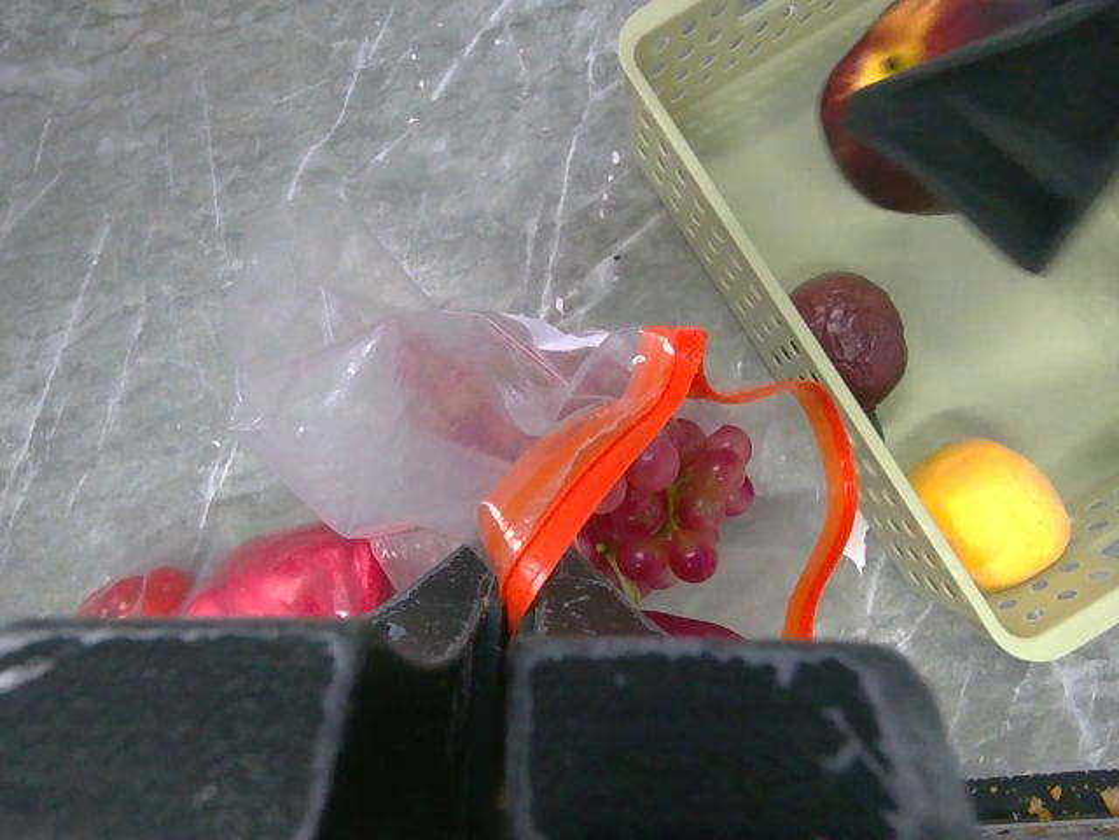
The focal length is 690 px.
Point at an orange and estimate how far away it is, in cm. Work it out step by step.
Position in the image: (1004, 520)
Opposite edges: (955, 443), (1038, 571)
Size in the image = √((1038 - 955)² + (571 - 443)²) = 153 px
True size ≈ 6.0 cm
Distance from the camera = focal length · true size / size in the image = 690 · 6.0 / 153 = 27.1 cm
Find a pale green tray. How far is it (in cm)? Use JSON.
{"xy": [1011, 349], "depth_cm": 33.7}
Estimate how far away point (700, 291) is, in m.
0.347
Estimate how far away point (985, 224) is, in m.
0.197
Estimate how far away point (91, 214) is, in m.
0.360
